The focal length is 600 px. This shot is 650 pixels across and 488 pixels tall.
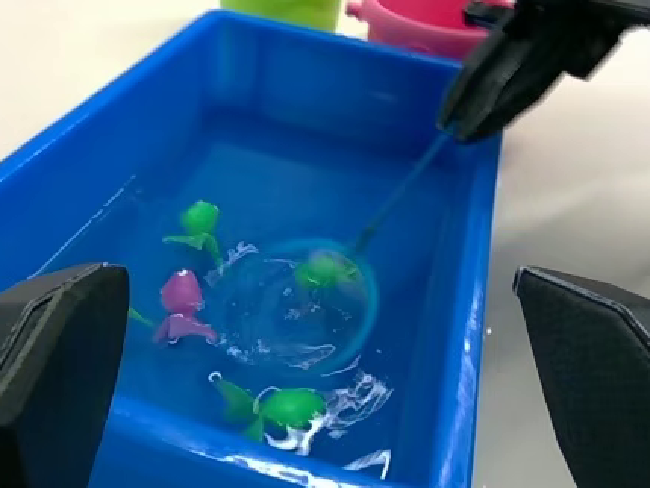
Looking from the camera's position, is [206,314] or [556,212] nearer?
[206,314]

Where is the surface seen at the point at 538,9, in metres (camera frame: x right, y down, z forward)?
(0.083, -0.091, 0.234)

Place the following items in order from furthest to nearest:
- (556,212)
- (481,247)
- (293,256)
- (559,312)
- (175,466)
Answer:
(556,212), (293,256), (481,247), (175,466), (559,312)

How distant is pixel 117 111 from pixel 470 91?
6.03 inches

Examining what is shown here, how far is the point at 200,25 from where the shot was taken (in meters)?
0.345

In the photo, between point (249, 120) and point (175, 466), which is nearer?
point (175, 466)

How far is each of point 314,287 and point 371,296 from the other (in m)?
0.025

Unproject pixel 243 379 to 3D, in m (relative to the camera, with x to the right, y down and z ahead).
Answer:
(-0.030, 0.049, 0.215)

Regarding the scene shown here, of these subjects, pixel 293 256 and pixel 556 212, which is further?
pixel 556 212

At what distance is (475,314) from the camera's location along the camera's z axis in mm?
181

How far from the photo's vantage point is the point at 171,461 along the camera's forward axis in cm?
14.4

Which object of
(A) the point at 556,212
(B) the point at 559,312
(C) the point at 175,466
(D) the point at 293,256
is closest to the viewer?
(B) the point at 559,312

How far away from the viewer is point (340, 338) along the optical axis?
0.234 m

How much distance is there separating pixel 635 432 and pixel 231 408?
0.518 ft

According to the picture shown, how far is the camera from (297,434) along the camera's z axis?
20.0 cm

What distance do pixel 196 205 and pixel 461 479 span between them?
194 millimetres

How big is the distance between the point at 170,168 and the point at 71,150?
3.36 inches

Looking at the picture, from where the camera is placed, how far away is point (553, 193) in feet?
1.246

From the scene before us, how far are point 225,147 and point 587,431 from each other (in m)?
0.305

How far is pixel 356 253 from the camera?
27.2cm

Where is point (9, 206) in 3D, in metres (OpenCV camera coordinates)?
(-0.115, -0.014, 0.212)

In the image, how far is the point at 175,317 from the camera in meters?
0.228

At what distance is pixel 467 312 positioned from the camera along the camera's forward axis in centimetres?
18.2
